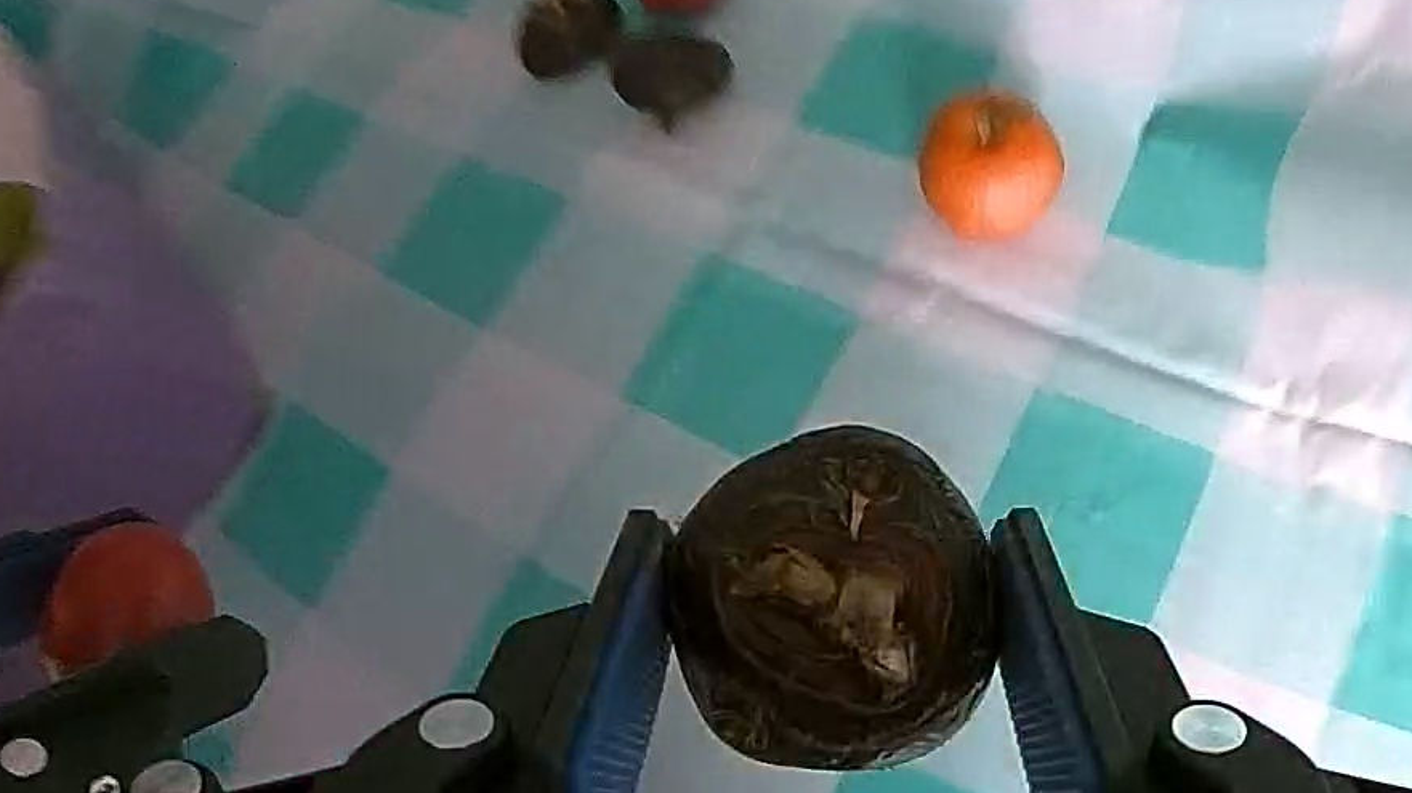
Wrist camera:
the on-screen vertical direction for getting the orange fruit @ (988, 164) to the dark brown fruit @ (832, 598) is down
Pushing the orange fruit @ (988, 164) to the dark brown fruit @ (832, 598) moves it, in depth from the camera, closer
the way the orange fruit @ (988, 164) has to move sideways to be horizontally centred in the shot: left.
